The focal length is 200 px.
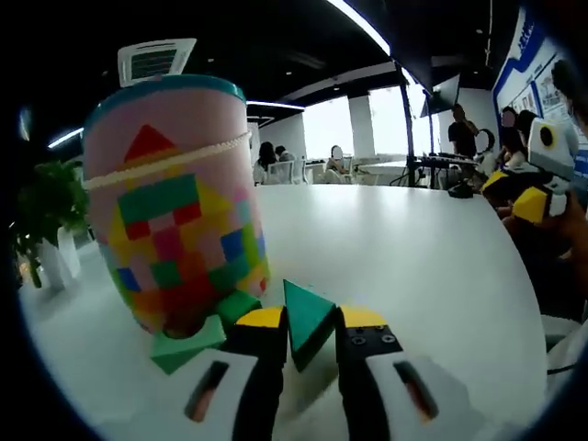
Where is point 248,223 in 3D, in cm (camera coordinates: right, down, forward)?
(-5.2, 0.0, 16.3)

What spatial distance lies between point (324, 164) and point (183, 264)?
452.5 cm

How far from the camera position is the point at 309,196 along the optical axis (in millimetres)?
644

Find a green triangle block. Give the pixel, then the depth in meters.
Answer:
(307, 322), 0.101 meters

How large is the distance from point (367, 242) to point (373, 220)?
9.0 centimetres

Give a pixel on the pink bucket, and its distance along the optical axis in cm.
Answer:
(175,201), 10.3 cm

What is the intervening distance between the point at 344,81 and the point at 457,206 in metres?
4.551

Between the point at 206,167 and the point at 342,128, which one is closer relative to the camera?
the point at 206,167

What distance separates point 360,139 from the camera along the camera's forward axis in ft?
14.684

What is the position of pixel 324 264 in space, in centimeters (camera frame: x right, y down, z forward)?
(2.1, 4.9, 22.9)

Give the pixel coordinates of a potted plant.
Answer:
(44,216)

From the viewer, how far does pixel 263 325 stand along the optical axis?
0.086 m

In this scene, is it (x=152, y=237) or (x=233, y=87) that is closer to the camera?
(x=152, y=237)

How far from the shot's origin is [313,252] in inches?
10.30

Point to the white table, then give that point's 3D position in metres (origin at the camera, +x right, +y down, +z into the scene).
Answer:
(404, 267), at (0.110, 0.050, 0.195)

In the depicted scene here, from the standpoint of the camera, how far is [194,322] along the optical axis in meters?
0.121

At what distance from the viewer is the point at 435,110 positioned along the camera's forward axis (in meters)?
1.139

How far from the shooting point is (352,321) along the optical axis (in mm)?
86

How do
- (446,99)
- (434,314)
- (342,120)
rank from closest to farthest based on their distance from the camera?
(434,314) < (446,99) < (342,120)

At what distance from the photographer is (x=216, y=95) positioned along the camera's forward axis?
0.110 meters
